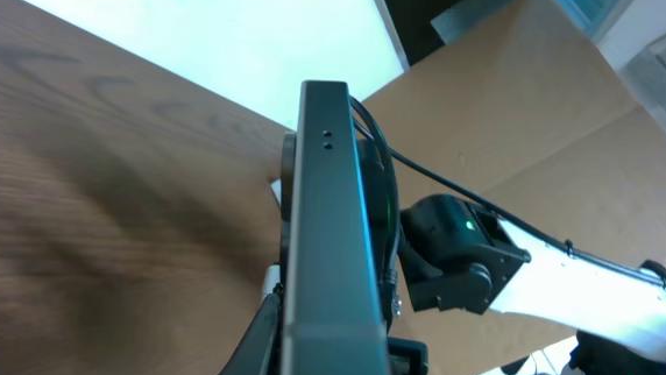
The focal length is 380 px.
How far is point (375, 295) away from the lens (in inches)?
2.83

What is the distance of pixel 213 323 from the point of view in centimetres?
42.7

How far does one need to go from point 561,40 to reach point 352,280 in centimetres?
116.8

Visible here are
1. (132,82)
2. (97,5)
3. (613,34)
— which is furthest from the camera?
(613,34)

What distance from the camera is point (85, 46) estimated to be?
48.5 centimetres

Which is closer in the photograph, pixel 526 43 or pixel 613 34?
pixel 526 43

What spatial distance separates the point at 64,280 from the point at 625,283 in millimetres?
449

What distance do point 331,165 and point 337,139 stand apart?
0.012 meters

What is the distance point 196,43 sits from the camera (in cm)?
63.0

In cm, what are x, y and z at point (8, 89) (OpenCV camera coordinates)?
(-31.0, -9.4, 34.8)

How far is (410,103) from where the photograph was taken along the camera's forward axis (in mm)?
1121

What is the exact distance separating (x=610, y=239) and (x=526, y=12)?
0.627 metres

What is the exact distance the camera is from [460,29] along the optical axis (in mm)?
1090

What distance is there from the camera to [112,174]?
410mm

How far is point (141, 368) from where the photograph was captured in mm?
321

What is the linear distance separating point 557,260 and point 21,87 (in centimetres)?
50.8

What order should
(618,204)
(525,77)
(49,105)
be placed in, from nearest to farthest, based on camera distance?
(49,105), (618,204), (525,77)

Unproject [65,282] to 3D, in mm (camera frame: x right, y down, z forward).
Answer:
(-218, 77, 301)

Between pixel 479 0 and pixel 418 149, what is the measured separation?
0.461 meters

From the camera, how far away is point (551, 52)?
0.998 meters

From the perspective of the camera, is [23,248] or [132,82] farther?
[132,82]

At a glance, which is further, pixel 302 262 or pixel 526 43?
pixel 526 43

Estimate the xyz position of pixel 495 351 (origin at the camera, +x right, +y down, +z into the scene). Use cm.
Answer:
(41.0, 41.4, 96.9)
